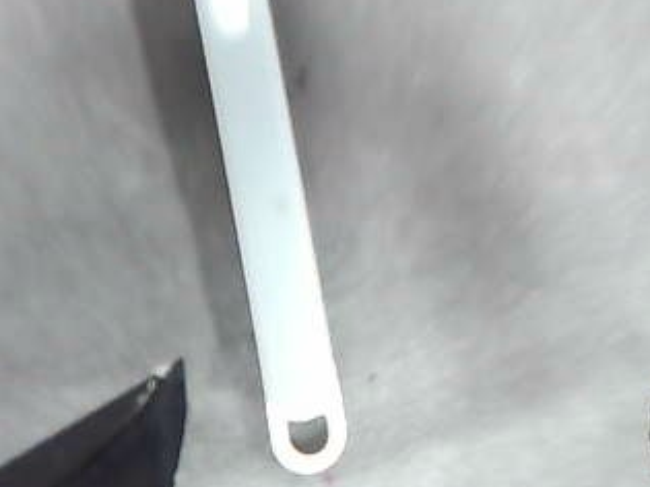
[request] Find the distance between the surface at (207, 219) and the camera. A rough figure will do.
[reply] roughly 26 cm
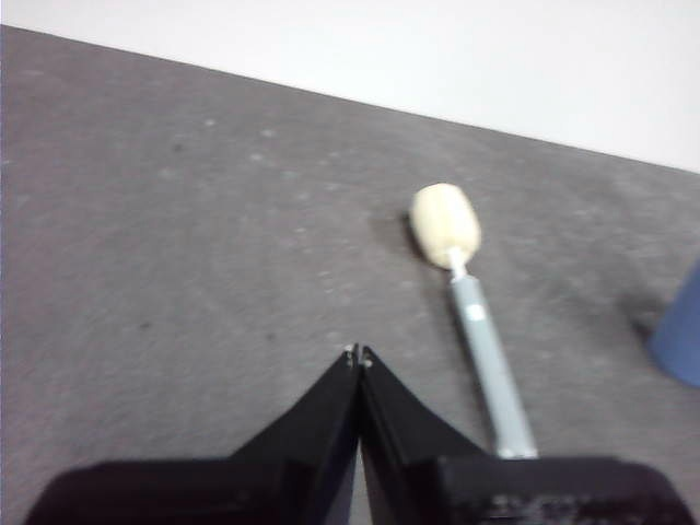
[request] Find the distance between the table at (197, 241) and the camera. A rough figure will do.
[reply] roughly 37 cm
